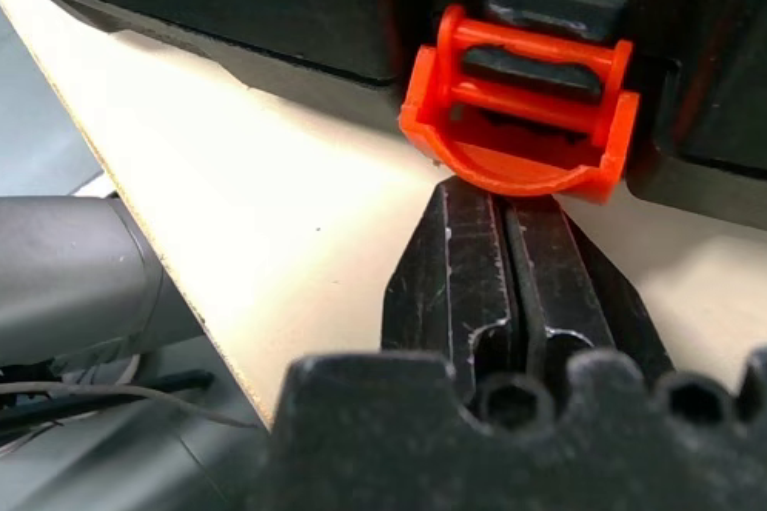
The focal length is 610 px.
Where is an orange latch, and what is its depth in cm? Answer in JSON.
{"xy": [516, 102], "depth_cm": 7.6}
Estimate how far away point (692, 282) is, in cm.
10.2
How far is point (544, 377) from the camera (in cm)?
6.5
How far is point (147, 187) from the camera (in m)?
0.122
